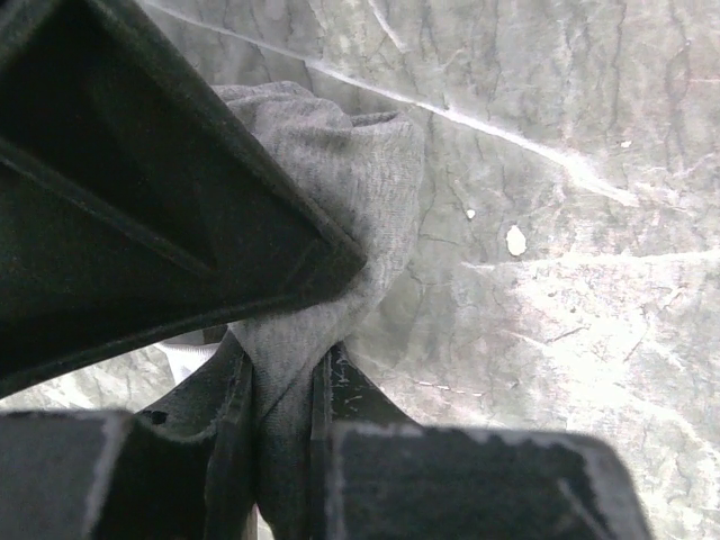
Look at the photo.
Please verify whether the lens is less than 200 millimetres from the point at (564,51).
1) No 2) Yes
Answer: 2
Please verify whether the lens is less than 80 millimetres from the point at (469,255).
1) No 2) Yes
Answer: 1
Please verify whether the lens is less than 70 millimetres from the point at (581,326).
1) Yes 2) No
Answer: 2
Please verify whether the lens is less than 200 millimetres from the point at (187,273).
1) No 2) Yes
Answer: 2
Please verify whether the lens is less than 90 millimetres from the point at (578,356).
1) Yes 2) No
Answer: 2
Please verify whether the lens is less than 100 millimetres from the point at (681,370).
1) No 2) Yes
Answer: 1
